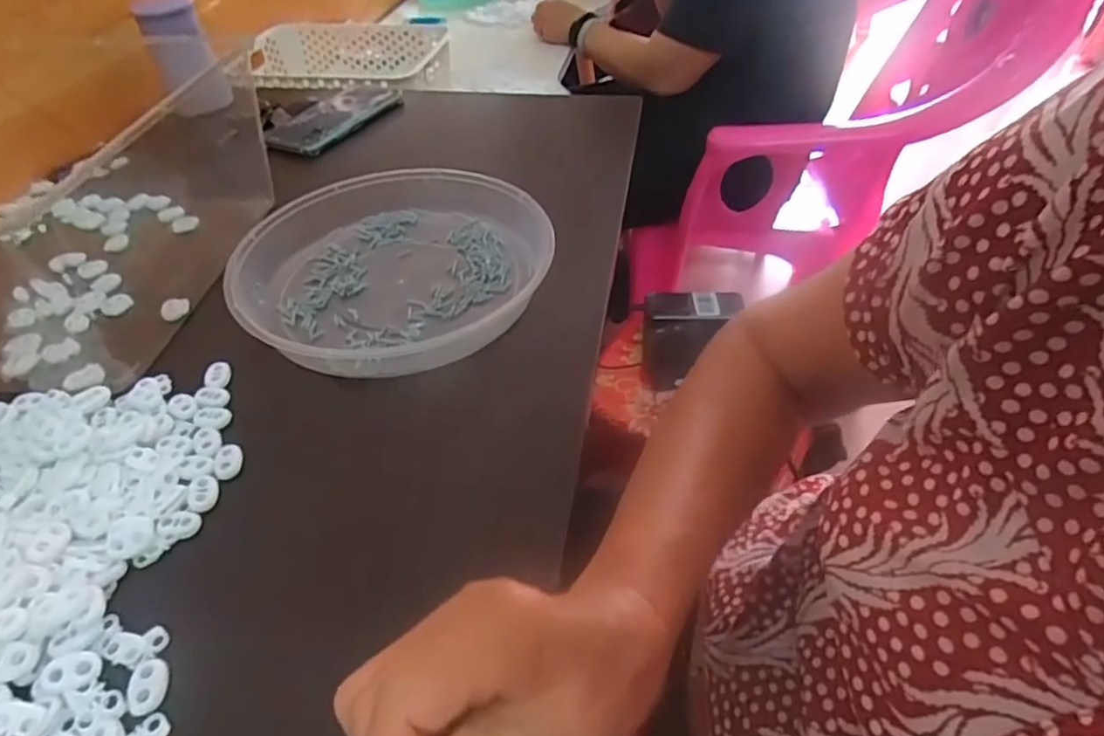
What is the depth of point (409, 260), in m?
0.474
